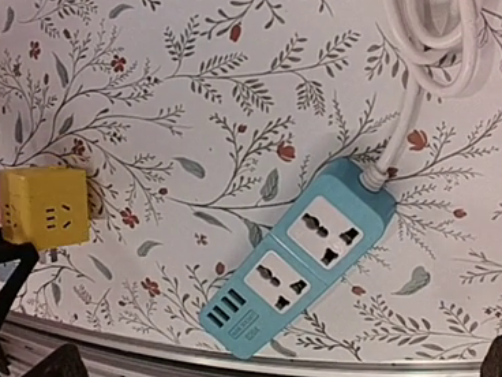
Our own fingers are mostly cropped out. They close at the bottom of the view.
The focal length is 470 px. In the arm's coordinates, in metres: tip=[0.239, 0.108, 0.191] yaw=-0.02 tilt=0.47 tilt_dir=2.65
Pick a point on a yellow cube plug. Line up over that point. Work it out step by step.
Yellow cube plug: at (45, 201)
Where the gripper would land: (415, 159)
Gap right in the picture ≈ -0.257 m
Gap up in the picture ≈ -0.046 m
Picture right, in the arm's axes = (cos(yaw), sin(yaw)) = (cos(-0.02), sin(-0.02)) = (1.000, -0.020)
Picture up, in the arm's axes = (-sin(yaw), cos(yaw)) = (0.020, 1.000)
Move = gap right × picture right + gap up × picture up = -0.257 × (1.000, -0.020) + (-0.046) × (0.020, 1.000) = (-0.258, -0.041) m
Goal = tip + move = (0.239, 0.108) + (-0.258, -0.041) = (-0.019, 0.067) m
Distance to move = √((-0.258)² + (-0.041)²) = 0.261 m
Lined up to begin with (within 0.02 m)? 0.261 ≥ 0.02, so no
